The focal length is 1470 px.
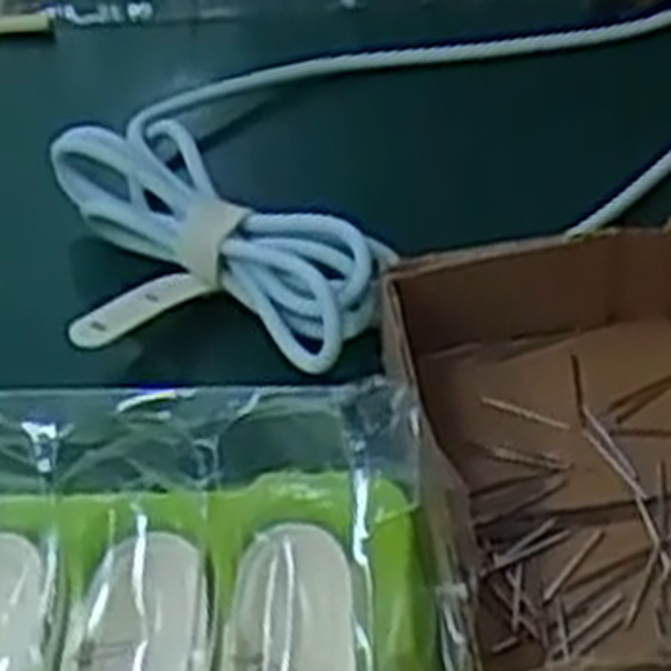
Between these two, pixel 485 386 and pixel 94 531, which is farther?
pixel 485 386

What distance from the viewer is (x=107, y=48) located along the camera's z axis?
1.554 ft

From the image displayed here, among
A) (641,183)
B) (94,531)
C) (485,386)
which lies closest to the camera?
(94,531)

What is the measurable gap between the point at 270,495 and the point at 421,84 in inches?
7.37

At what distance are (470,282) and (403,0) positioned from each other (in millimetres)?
153

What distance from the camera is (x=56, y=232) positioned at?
0.411 meters

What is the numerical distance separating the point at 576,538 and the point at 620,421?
3.6cm

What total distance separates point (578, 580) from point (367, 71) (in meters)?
0.193

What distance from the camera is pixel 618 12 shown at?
46.6 centimetres

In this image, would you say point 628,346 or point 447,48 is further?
point 447,48

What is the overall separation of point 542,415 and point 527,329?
2.5cm

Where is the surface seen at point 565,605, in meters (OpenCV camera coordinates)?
(0.050, 0.059, 0.320)

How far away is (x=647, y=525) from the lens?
33.1 cm

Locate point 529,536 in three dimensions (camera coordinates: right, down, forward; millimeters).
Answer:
(44, 46, 331)

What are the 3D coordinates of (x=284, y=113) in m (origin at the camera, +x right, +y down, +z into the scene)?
(-0.015, -0.067, 0.445)

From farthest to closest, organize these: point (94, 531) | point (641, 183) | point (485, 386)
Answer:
point (641, 183) > point (485, 386) > point (94, 531)

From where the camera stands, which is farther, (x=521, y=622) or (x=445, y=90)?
(x=445, y=90)

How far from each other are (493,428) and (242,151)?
13.5 cm

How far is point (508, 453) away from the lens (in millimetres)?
347

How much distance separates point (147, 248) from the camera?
1.296 ft

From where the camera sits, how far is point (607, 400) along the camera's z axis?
1.169 ft

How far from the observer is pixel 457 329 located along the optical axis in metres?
0.363

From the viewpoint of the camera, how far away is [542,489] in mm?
340
